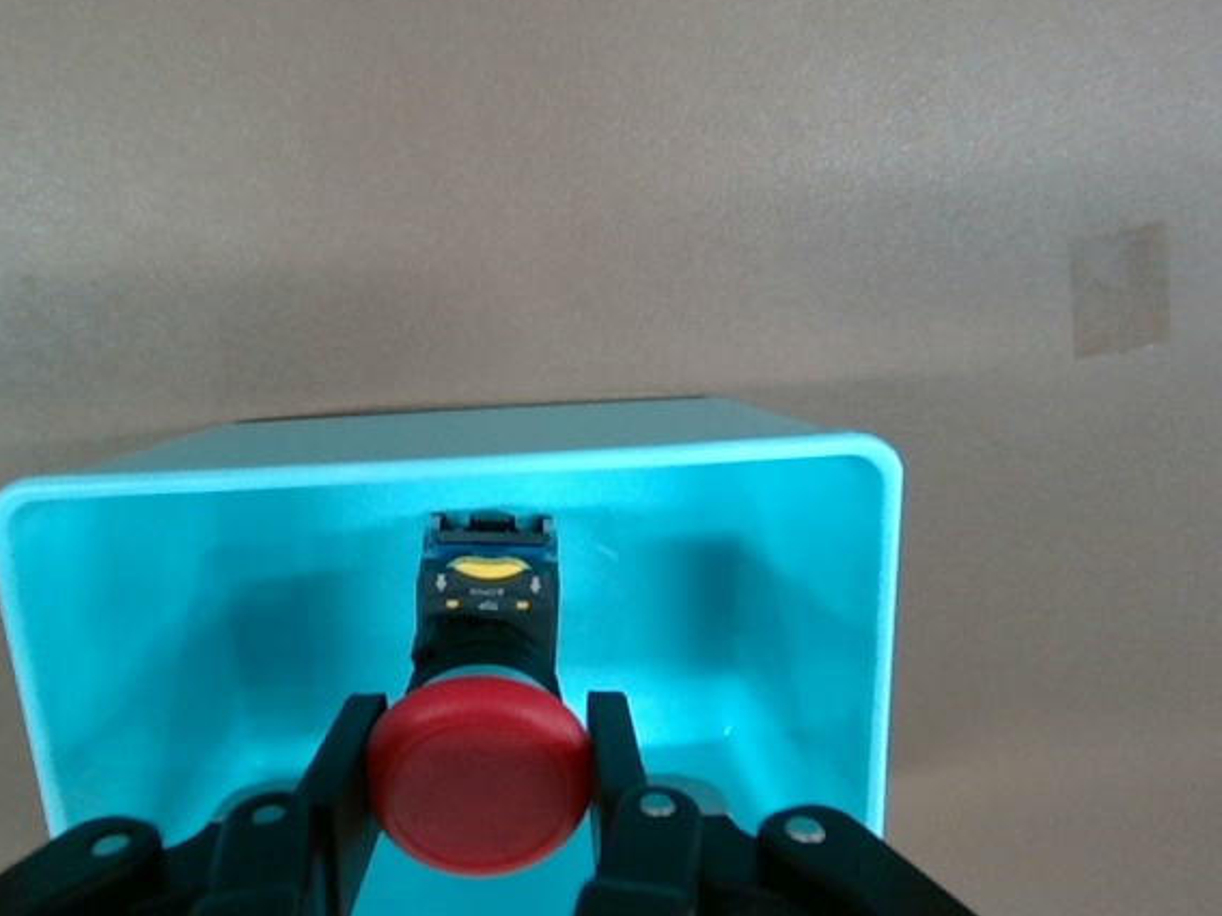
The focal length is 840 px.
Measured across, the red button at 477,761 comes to 0.04 metres.
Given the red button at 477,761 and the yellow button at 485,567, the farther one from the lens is the yellow button.
